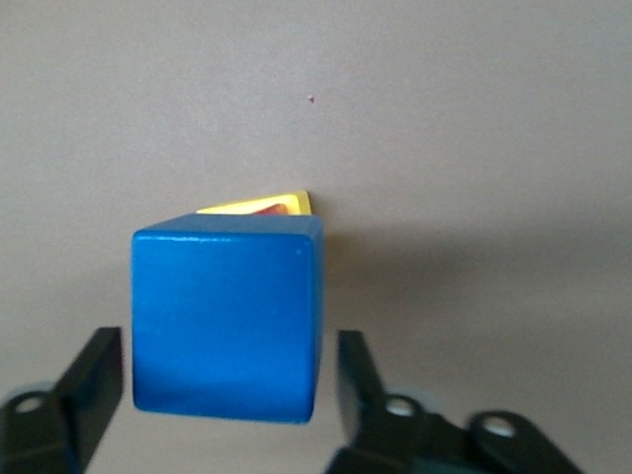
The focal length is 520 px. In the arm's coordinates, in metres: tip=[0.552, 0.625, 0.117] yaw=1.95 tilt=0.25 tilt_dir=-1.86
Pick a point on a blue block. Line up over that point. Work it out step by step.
Blue block: at (225, 285)
Spot straight below the gripper: (234, 355)
Gap right in the picture ≈ 0.007 m
Gap up in the picture ≈ 0.028 m
Picture right, in the arm's axes = (cos(yaw), sin(yaw)) = (cos(1.95), sin(1.95)) = (-0.370, 0.929)
Picture up, in the arm's axes = (-sin(yaw), cos(yaw)) = (-0.929, -0.370)
Move = gap right × picture right + gap up × picture up = 0.007 × (-0.370, 0.929) + 0.028 × (-0.929, -0.370) = (-0.029, -0.004) m
New position = tip + move = (0.552, 0.625) + (-0.029, -0.004) = (0.523, 0.621) m
Distance to move = √((-0.029)² + (-0.004)²) = 0.029 m
Lined up already (within 0.02 m)? 0.029 ≥ 0.02, so no
